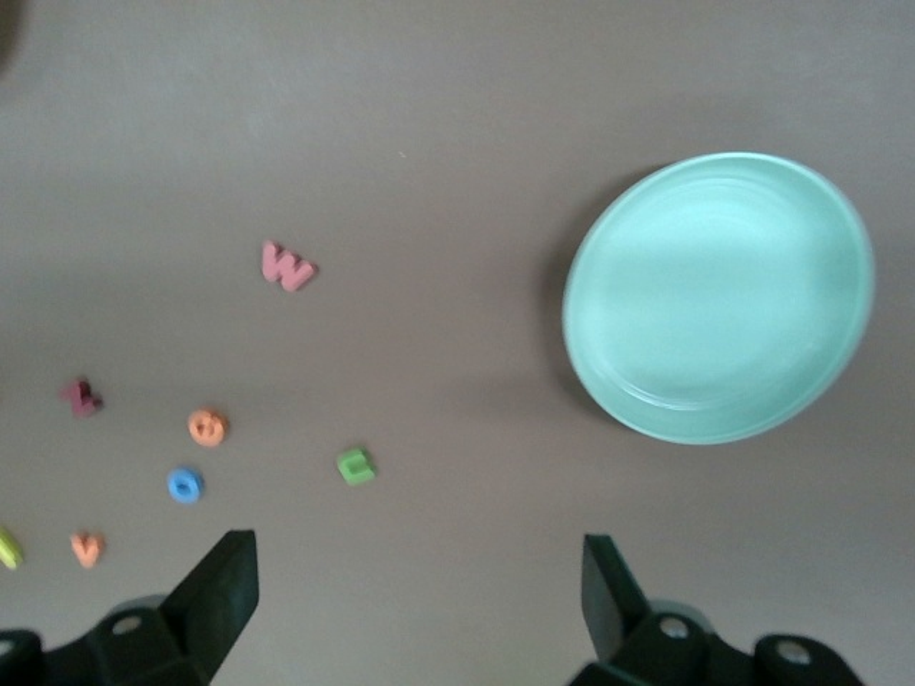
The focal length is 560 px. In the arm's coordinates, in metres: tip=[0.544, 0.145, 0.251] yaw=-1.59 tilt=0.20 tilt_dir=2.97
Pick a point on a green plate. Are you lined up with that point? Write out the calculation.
Green plate: pixel (719, 297)
Where the gripper would land: (452, 323)
Gap right in the picture ≈ 0.187 m
Gap up in the picture ≈ 0.020 m
Picture right, in the arm's axes = (cos(yaw), sin(yaw)) = (cos(-1.59), sin(-1.59)) = (-0.019, -1.000)
Picture up, in the arm's axes = (-sin(yaw), cos(yaw)) = (1.000, -0.019)
Move = gap right · picture right + gap up · picture up = 0.187 · (-0.019, -1.000) + 0.020 · (1.000, -0.019) = (0.016, -0.187) m
Goal = tip + move = (0.544, 0.145) + (0.016, -0.187) = (0.560, -0.042) m
Distance to move = √(0.016² + (-0.187)²) = 0.188 m
Lined up (within 0.02 m)? 0.188 ≥ 0.02, so no
